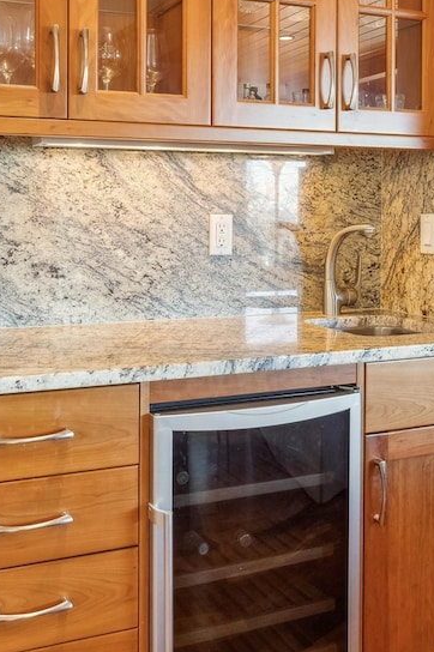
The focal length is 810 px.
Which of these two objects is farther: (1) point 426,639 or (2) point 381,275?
(2) point 381,275

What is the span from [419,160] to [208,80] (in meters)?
0.84

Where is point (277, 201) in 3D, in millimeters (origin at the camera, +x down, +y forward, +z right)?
(-381, 2452, 186)

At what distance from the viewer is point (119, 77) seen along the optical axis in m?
1.88

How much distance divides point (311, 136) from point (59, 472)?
1072 mm

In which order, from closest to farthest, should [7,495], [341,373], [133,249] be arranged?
1. [7,495]
2. [341,373]
3. [133,249]

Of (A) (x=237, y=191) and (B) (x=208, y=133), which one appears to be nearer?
(B) (x=208, y=133)

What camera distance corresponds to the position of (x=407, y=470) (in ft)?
6.58

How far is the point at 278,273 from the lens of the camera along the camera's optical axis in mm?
2478

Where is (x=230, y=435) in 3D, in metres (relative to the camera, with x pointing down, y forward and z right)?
(0.23, 1.73, 0.03)

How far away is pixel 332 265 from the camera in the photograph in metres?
2.43

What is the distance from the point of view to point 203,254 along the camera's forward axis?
2359 millimetres

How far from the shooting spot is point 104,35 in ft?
6.05

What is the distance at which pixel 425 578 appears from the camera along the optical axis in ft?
6.76

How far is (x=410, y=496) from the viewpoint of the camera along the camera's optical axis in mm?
2018

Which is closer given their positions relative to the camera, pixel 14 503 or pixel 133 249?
pixel 14 503

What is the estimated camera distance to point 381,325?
2.43 metres

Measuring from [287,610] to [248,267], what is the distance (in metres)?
0.98

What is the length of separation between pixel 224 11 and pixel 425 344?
3.14 feet

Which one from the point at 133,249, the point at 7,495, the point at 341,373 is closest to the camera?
the point at 7,495

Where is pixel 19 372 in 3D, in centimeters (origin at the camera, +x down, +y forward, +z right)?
(9, 156, -37)

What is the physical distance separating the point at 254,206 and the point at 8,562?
4.14 ft

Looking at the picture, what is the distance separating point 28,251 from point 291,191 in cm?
83
